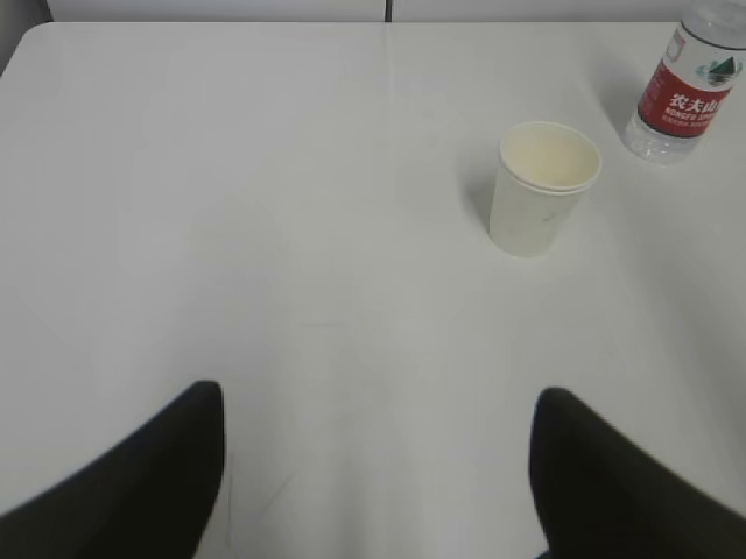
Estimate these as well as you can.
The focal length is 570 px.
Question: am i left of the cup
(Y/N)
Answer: Y.

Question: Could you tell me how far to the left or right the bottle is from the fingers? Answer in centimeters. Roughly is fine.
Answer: 24 to the right

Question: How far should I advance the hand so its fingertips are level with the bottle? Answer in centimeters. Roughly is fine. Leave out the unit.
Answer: 36

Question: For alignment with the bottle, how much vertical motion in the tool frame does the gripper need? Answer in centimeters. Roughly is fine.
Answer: 6 up

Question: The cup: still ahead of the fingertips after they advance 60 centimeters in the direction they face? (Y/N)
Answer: N.

